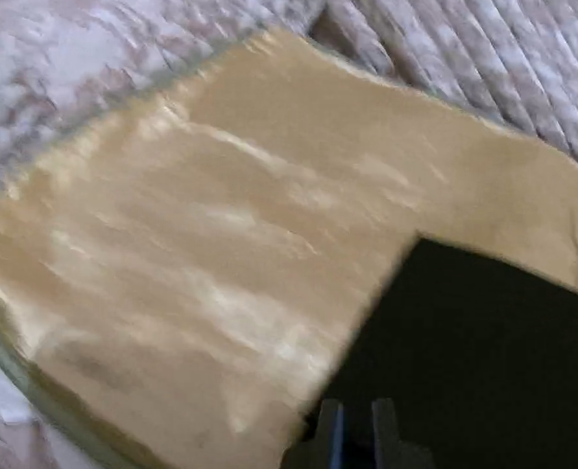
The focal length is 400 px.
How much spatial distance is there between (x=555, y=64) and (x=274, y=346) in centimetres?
48.1

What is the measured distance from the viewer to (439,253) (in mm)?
228

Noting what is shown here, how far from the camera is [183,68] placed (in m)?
0.362

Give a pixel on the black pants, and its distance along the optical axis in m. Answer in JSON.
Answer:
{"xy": [574, 399], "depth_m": 0.132}

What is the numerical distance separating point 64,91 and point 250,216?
0.197 metres

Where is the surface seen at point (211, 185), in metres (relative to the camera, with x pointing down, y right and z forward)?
(-0.033, -0.052, 0.263)

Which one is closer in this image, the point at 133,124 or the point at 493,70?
the point at 133,124

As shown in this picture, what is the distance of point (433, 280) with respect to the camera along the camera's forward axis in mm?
208

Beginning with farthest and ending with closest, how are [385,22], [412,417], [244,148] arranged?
[385,22] → [244,148] → [412,417]

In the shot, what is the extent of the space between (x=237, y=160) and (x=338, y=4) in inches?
13.12

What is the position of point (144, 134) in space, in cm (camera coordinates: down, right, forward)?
(-8.4, -11.9, 30.5)

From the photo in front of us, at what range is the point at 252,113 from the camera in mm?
345

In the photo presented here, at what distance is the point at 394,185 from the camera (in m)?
0.296

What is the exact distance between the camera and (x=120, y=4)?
301mm

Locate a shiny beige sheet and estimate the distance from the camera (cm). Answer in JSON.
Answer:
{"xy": [179, 249], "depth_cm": 21.2}

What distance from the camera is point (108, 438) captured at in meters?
0.130

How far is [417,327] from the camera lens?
18.0cm

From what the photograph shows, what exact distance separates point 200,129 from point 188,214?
0.109 m

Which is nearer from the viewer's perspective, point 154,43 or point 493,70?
point 154,43
